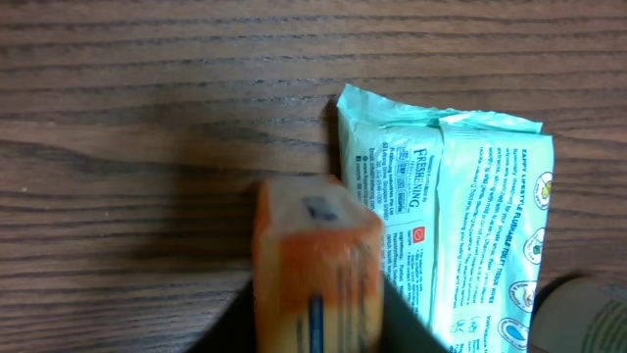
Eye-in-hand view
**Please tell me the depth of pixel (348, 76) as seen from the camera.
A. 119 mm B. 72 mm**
A.

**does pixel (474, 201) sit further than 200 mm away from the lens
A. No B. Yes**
A.

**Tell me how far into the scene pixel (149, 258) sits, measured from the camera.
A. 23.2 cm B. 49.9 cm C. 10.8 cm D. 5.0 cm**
C.

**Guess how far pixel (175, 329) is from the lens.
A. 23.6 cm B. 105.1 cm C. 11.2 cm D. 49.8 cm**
C.

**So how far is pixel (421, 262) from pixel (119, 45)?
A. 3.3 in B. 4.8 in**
B.

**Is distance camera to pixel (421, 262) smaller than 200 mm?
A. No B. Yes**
B.

